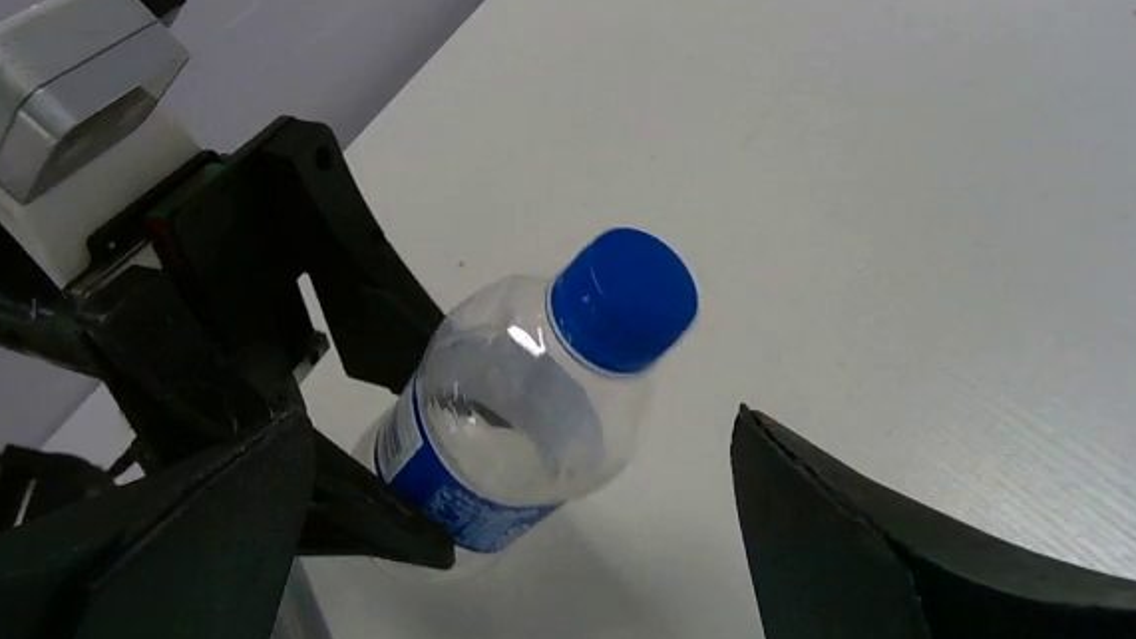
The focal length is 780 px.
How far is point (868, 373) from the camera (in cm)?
36.1
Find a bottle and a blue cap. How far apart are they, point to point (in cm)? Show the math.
Bottle: at (518, 419), depth ≈ 19.7 cm
Blue cap: at (623, 301), depth ≈ 17.4 cm
Offset across the image ≈ 3.7 cm
Depth offset = 19.7 − 17.4 = 2.3 cm
Distance = √(offset across the image² + depth offset²) = √(3.7² + 2.3²) = 4.4 cm
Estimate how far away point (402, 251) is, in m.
0.605
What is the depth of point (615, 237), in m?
0.180
